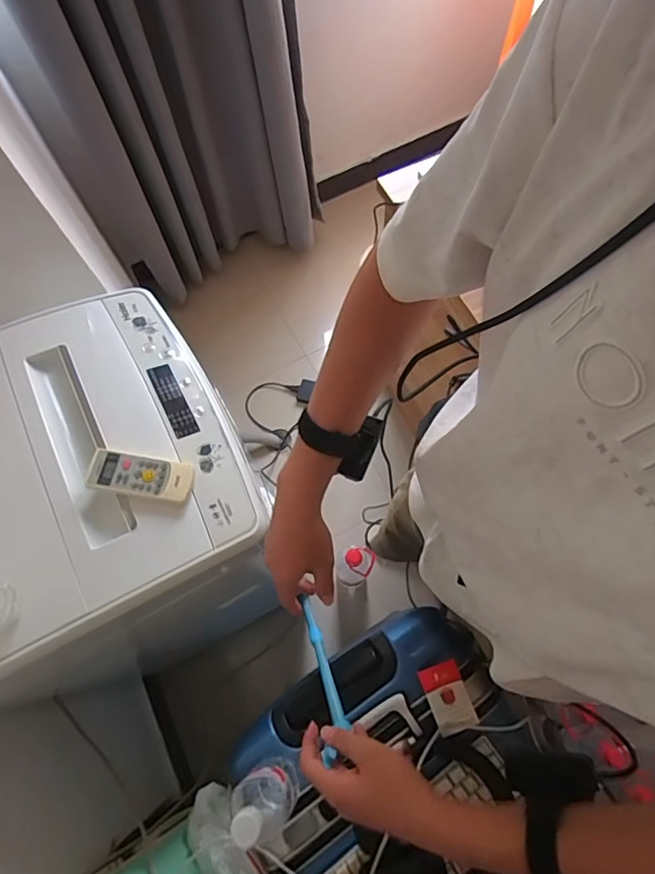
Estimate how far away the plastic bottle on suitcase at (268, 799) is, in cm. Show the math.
Edges: (285, 759), (240, 849)
True size across the line of sight ~ 12.5 cm
Size in pixels = sqrt((285 - 240)**2 + (849 - 759)**2) = 101 px
Focal length ~ 490 px
Depth = focal length * true size / size in pixels = 490 * 12.5 / 101 = 60.6 cm
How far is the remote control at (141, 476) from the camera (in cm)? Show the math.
Edges: (89, 467), (193, 486)
True size across the line of sight ~ 14.0 cm
Size in pixels = sqrt((193 - 89)**2 + (486 - 467)**2) = 106 px
Depth = focal length * true size / size in pixels = 490 * 14.0 / 106 = 64.7 cm
